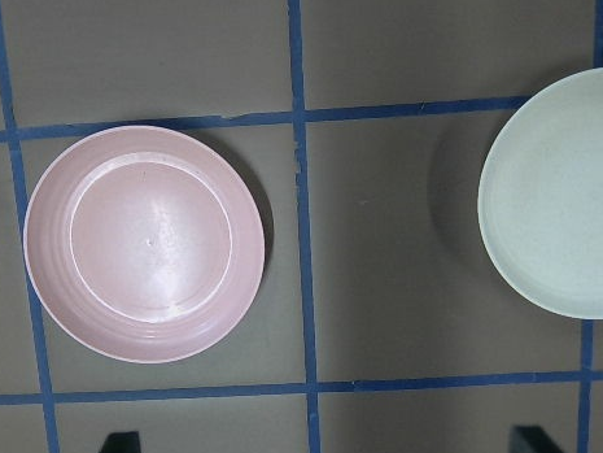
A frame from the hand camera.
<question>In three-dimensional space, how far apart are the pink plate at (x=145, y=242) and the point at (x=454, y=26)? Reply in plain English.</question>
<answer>Roughly 312 millimeters.</answer>
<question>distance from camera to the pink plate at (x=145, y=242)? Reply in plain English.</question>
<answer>517 millimeters.</answer>
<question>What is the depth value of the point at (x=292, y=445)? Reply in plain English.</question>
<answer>The point at (x=292, y=445) sits about 557 millimeters away.</answer>
